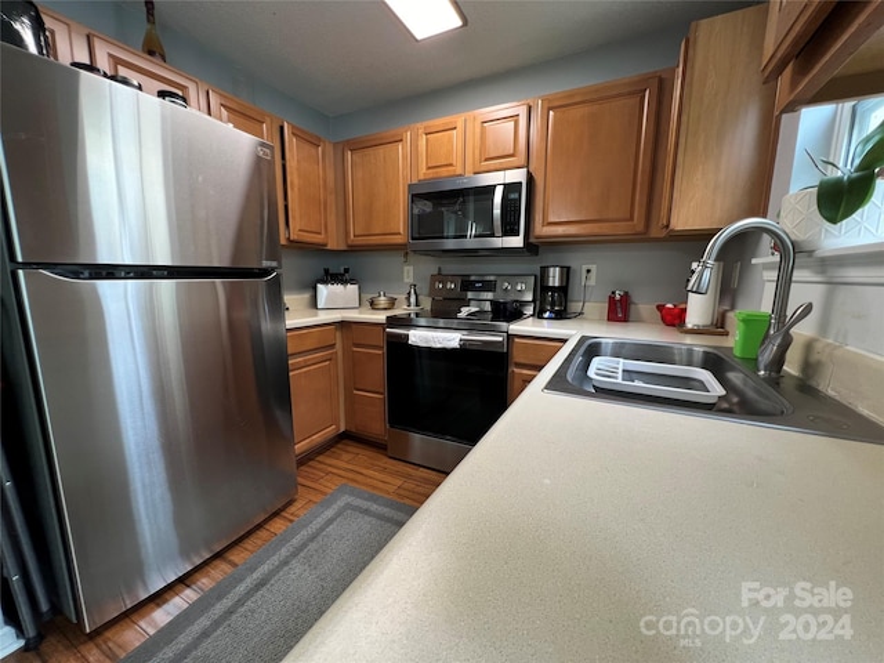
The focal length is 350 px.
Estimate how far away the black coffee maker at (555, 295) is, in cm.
200.2
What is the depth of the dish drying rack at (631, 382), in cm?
92.3
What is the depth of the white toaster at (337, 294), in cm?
239.8
